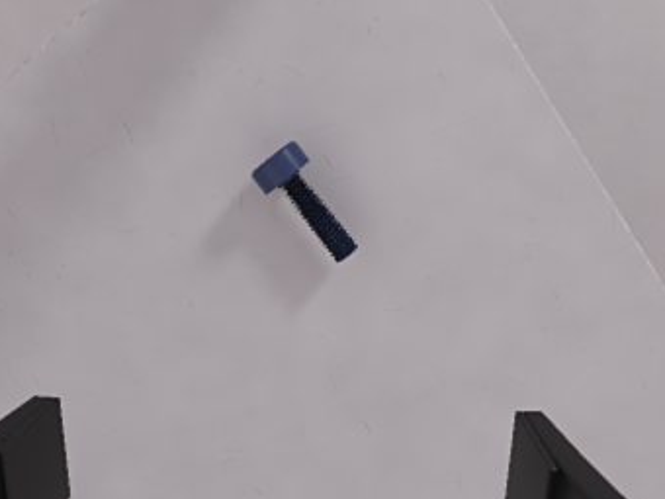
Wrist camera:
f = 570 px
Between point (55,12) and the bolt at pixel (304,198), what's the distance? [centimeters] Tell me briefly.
Close to 109.2 centimeters.
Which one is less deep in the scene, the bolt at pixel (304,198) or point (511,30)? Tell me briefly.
Closer: the bolt at pixel (304,198)
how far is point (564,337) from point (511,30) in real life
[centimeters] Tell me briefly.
95.7 centimeters
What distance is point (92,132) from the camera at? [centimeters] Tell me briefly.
39.7 centimeters from the camera.
